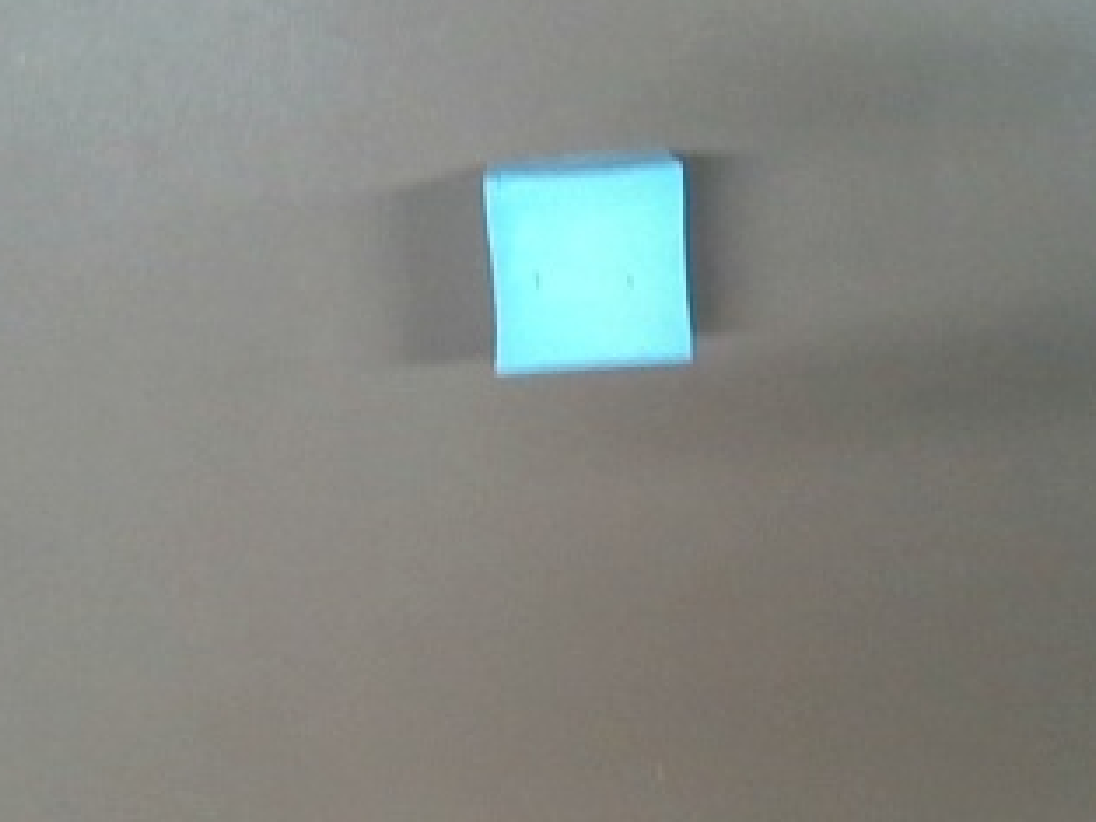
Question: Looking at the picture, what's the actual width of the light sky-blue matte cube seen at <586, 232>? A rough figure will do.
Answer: 6 cm

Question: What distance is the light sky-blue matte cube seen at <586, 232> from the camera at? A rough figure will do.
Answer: 41 cm

